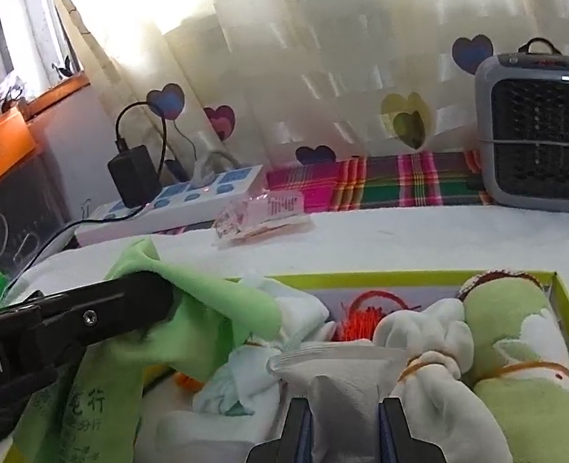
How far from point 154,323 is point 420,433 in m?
0.098

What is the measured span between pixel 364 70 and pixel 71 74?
17.21 inches

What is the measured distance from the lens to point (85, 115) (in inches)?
21.13

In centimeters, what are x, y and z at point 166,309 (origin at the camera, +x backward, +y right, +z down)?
(-13.9, -4.3, 2.6)

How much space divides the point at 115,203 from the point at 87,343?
45.5cm

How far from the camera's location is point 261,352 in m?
0.169

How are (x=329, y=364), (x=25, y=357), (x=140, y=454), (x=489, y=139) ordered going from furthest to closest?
(x=489, y=139) > (x=140, y=454) > (x=329, y=364) > (x=25, y=357)

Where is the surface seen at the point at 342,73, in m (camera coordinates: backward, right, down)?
(-0.419, 0.058, -0.177)

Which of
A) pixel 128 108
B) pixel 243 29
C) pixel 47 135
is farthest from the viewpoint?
pixel 47 135

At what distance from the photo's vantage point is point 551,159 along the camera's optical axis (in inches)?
10.38

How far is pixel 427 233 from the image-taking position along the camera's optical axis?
29.6 centimetres

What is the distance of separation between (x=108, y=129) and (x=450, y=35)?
1.499 ft

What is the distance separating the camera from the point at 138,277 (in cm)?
13.4

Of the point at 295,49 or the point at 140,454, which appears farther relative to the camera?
the point at 295,49

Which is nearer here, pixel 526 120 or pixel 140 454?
pixel 140 454

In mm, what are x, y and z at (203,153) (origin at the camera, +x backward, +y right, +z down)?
(-494, -103, -99)

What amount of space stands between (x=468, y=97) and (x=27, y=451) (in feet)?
1.513

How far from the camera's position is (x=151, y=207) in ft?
1.484

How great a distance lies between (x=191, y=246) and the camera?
364 mm

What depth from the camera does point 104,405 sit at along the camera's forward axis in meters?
0.129

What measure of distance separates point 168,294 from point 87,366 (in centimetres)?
4.1

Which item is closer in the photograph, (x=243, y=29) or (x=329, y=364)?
(x=329, y=364)

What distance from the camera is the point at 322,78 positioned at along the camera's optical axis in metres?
0.422
